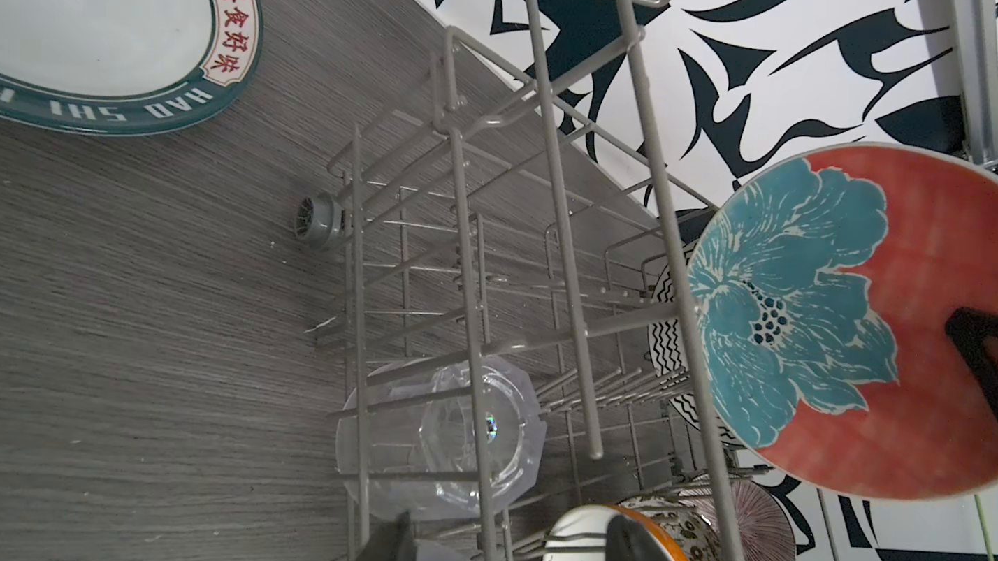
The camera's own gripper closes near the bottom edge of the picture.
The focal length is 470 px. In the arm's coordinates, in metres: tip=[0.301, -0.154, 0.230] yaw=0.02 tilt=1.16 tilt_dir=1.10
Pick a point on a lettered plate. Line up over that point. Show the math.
Lettered plate: at (63, 3)
Spot straight below the gripper: (502, 551)
Offset right in the image ~ -0.122 m
Offset up in the image ~ 0.236 m
Image right, in the arm's axes = (cos(yaw), sin(yaw)) = (cos(0.02), sin(0.02)) = (1.000, 0.020)
Image up, in the arm's axes = (-sin(yaw), cos(yaw)) = (-0.020, 1.000)
Move = offset right * image right + offset up * image up = -0.122 * (1.000, 0.020) + 0.236 * (-0.020, 1.000) = (-0.127, 0.234) m
Goal = tip + move = (0.301, -0.154) + (-0.127, 0.234) = (0.174, 0.080) m
Distance to move = sqrt((-0.127)**2 + 0.234**2) = 0.266 m
Already lined up (within 0.02 m)? 0.266 >= 0.02, so no
